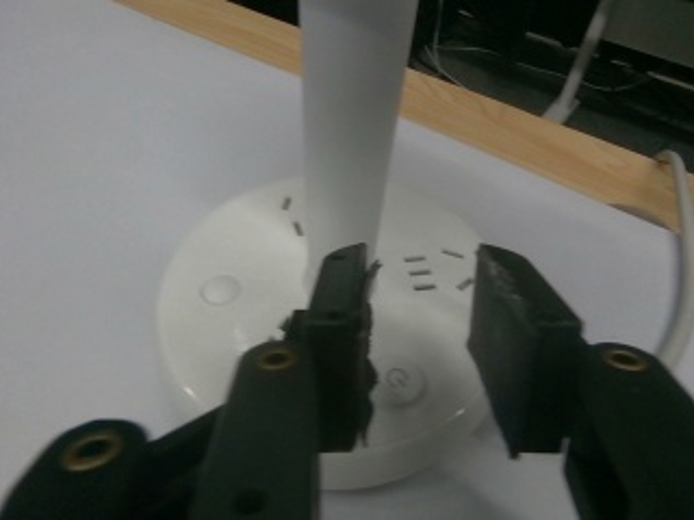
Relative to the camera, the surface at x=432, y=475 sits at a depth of 0.144 metres.
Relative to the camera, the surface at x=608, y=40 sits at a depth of 1.382 metres.
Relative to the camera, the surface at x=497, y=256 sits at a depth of 0.099 metres.
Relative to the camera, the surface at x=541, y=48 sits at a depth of 1.899 metres.
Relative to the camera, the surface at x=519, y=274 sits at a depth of 0.091 metres.
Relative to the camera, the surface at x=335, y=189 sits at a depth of 0.116 metres.
